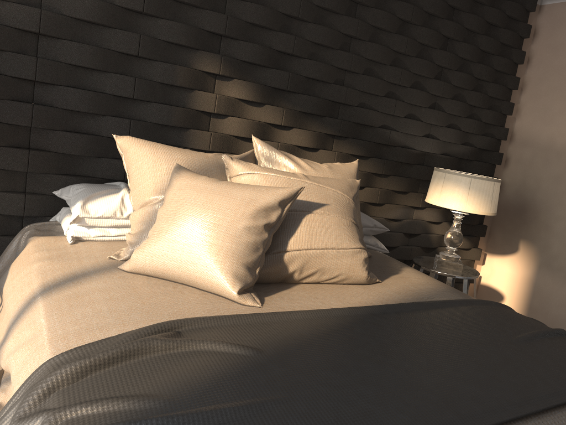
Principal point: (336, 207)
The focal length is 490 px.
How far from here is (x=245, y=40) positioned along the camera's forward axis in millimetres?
2578

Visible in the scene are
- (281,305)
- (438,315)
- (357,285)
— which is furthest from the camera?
(357,285)

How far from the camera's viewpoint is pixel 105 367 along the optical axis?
3.46ft

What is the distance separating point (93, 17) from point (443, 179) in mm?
2063

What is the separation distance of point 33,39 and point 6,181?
0.63 metres

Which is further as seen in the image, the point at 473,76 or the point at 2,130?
the point at 473,76

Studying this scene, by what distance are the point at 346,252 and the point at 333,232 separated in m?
0.09

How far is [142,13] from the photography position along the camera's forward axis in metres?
2.29

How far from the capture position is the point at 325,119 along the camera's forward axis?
9.66ft

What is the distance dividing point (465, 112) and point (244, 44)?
1.76 metres

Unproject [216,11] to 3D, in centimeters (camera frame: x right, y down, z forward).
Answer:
(-61, -100, 247)

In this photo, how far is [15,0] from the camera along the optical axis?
6.60 feet

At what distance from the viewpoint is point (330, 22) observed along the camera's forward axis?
2841 millimetres

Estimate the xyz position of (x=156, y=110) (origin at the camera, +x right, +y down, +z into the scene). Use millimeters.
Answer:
(-886, -476, 2398)

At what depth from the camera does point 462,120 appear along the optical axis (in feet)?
11.8

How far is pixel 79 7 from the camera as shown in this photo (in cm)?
212

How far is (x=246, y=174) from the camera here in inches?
75.2

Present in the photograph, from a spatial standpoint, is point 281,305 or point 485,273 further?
point 485,273

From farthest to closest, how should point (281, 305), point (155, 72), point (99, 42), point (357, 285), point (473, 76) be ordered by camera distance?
point (473, 76) > point (155, 72) > point (99, 42) > point (357, 285) > point (281, 305)

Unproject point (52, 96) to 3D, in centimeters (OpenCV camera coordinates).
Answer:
(-126, -49, 216)

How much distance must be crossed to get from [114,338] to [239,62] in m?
1.78

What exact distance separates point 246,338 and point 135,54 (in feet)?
5.34

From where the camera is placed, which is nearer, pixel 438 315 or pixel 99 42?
pixel 438 315
